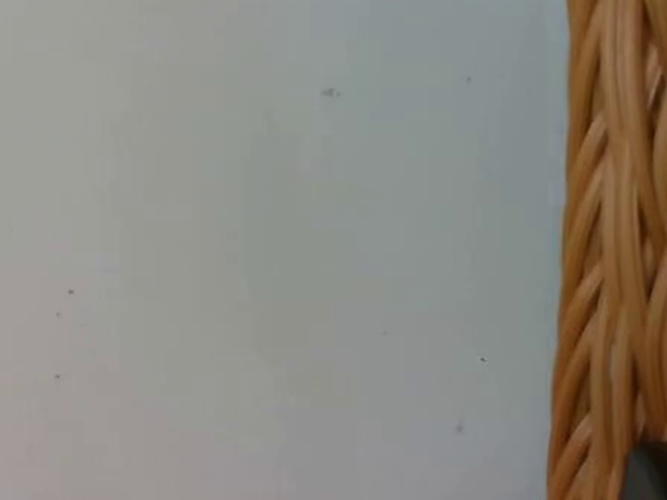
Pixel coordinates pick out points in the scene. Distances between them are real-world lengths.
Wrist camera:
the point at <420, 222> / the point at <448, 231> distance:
0.011m
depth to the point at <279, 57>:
0.285m
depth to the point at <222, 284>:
0.275m
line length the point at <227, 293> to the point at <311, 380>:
0.039m
